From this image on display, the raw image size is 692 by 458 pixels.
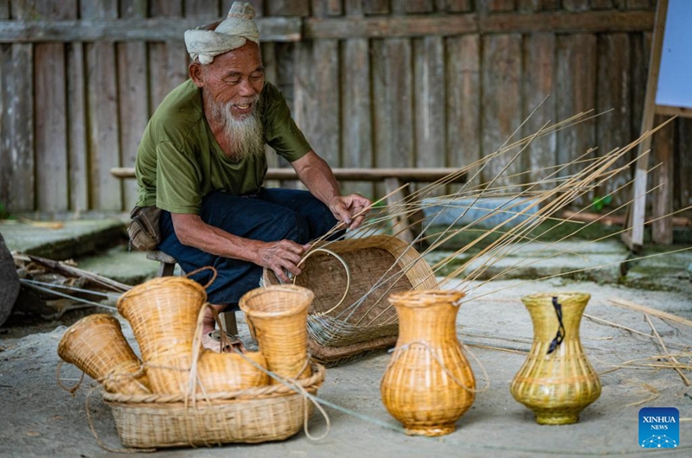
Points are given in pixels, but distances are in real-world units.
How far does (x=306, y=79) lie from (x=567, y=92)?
187cm

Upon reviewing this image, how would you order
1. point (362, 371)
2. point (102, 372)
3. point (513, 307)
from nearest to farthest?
point (102, 372) → point (362, 371) → point (513, 307)

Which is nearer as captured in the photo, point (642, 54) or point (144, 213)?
point (144, 213)

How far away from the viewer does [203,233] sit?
3145 mm

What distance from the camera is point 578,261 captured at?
520cm

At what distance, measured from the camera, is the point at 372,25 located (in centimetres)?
619

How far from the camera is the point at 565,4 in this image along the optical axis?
6047 millimetres

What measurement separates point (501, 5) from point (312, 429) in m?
4.34

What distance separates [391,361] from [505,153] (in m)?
4.15

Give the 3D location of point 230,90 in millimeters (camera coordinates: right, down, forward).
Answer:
(-442, -531, 3318)

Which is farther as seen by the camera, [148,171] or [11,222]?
[11,222]

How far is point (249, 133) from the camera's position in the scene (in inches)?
134

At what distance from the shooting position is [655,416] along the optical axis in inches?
93.3

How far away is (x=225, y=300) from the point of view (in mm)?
3258

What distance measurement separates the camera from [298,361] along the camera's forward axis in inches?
93.8

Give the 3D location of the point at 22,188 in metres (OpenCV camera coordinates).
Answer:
(-2.44, -0.30, 6.56)

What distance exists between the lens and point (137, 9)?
6.33m

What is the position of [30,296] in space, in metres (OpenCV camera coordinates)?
(-1.56, 0.34, 4.29)

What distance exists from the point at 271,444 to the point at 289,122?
66.1 inches

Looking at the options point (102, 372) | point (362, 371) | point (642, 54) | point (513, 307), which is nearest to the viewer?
point (102, 372)

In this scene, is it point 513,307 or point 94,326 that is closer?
point 94,326

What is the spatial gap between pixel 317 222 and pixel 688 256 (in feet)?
8.99

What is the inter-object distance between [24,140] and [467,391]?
510 cm
